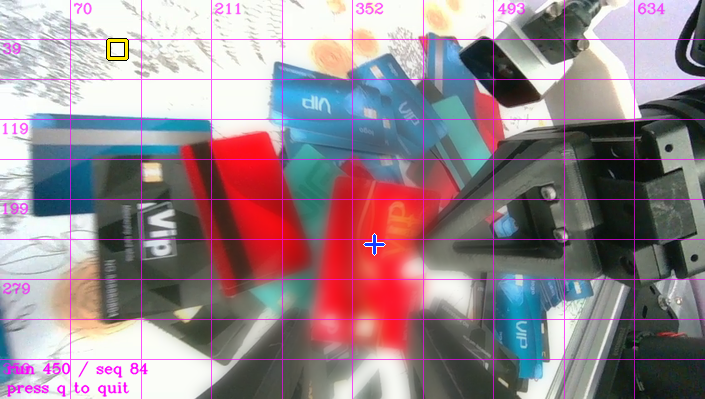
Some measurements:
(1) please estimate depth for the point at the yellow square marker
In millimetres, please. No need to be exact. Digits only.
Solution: 205
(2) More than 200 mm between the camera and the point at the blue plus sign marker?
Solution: No
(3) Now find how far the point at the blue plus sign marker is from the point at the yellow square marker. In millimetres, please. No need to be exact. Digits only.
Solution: 185
